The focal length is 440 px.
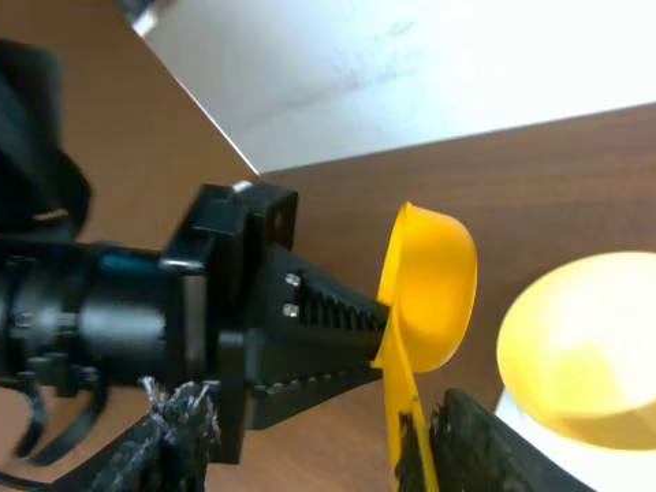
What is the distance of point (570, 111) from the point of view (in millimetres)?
523

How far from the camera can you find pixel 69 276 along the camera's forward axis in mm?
156

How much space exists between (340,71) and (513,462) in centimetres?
67.4

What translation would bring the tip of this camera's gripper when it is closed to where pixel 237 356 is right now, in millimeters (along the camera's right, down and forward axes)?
(-31, 3, 57)

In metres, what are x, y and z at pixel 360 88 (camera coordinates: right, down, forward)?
(0.049, -0.238, 0.669)

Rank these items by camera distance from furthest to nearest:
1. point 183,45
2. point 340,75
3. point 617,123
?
point 183,45, point 340,75, point 617,123

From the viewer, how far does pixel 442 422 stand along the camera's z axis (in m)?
0.095

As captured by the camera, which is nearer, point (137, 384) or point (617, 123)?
point (137, 384)

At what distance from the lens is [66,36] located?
2.539ft

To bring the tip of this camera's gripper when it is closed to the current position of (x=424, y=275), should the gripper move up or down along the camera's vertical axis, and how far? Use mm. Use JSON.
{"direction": "up", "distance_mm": 24}

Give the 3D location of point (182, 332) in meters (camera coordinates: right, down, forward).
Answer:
(-0.048, 0.028, 0.145)

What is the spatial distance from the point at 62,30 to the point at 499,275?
826mm

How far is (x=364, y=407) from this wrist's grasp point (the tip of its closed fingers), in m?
0.321

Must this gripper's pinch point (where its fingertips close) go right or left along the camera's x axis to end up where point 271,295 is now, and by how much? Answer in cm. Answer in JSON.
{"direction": "left", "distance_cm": 2.1}

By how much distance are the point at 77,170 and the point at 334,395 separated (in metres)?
0.135

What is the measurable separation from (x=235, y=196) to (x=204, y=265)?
0.046 m

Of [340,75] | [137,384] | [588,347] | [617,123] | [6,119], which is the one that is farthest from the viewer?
[340,75]

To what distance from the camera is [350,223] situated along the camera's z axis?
63.7 centimetres

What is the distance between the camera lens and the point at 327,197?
0.740 m

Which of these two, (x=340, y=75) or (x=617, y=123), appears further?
(x=340, y=75)

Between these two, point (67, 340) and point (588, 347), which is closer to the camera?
point (67, 340)

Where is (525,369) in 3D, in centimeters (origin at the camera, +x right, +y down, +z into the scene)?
(12.0, 7.5, 26.8)

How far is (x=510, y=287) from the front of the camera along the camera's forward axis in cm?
40.1

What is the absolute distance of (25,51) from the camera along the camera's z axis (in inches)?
5.66

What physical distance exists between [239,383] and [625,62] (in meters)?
0.507

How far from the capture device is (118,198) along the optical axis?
827 mm

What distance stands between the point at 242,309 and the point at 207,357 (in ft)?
0.067
